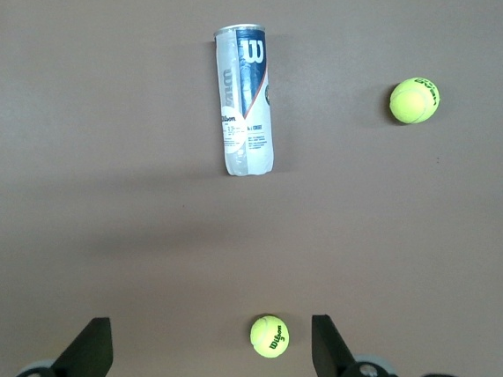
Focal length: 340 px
(1) What's the biggest dimension of the can?
A. 0.058 meters B. 0.199 meters C. 0.107 meters
Solution: B
(2) Would the can make it through a 0.12 meters-wide passage?
A. No B. Yes
Solution: B
(3) Depth of the can from the viewer?
A. 0.323 meters B. 0.462 meters C. 0.226 meters
Solution: B
